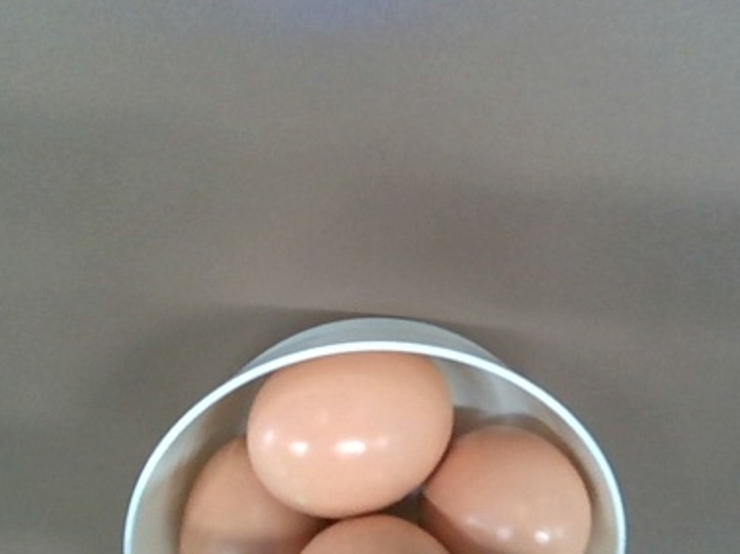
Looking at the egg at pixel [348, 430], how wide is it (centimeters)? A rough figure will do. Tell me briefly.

A grasp on the egg at pixel [348, 430] requires a jaw opening of about 5 cm.

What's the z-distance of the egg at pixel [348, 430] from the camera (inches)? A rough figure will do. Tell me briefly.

The camera sees the egg at pixel [348, 430] at a depth of 6 in.

